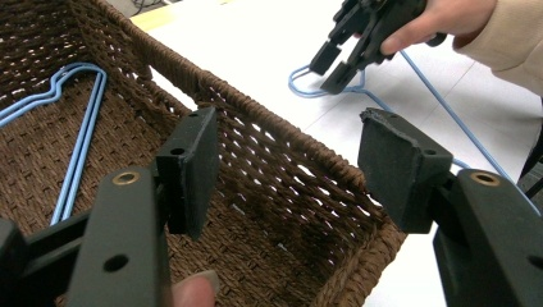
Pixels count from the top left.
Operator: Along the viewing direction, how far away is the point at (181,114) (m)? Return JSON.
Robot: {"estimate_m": 0.232}
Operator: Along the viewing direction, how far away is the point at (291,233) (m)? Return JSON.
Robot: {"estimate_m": 0.204}
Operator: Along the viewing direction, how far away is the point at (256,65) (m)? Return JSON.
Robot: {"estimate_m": 0.384}
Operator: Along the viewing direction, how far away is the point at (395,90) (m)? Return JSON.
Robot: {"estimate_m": 0.371}
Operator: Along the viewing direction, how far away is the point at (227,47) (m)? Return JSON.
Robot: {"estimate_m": 0.405}
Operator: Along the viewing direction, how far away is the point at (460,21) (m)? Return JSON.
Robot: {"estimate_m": 0.271}
